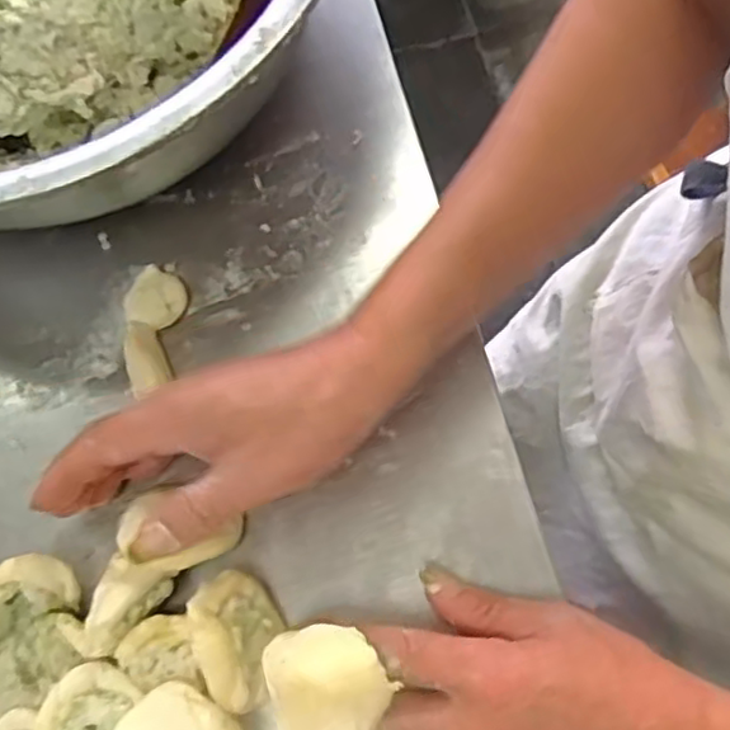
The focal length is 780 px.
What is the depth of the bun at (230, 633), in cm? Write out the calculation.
Edges: (236, 569), (236, 714)
True size: about 6.8 cm
Apparent size = 714 - 569 = 145 px
Distance = focal length * true size / apparent size = 780 * 6.8 / 145 = 36.6 cm
